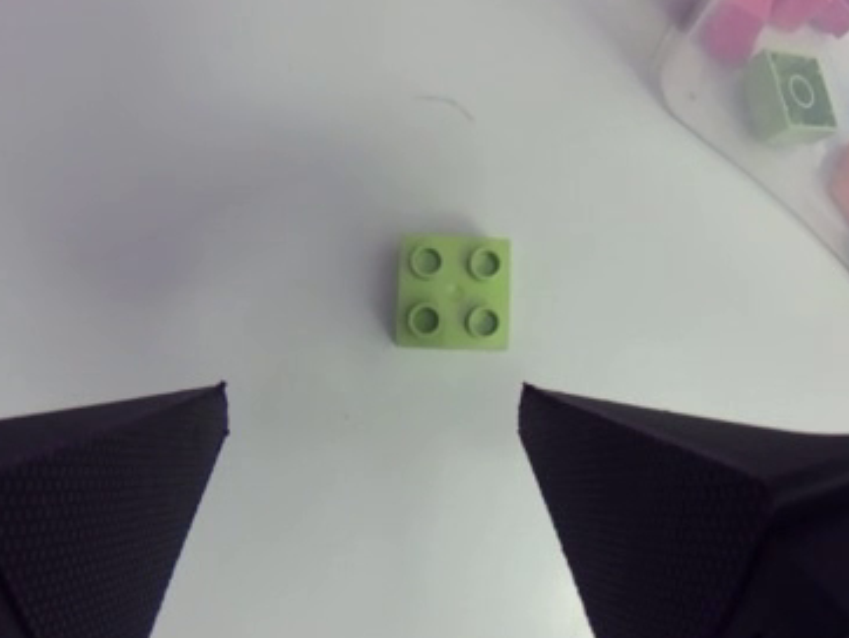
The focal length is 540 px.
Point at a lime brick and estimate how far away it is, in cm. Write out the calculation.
Position in the image: (453, 289)
Edge pixels: (450, 347), (454, 234)
Apparent size = √((454 − 450)² + (347 − 234)²) = 113 px
Real size ≈ 3.1 cm
Distance from the camera = focal length × real size / apparent size = 540 × 3.1 / 113 = 14.8 cm
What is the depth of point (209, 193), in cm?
17.2
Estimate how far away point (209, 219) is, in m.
0.171
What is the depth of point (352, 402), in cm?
16.1
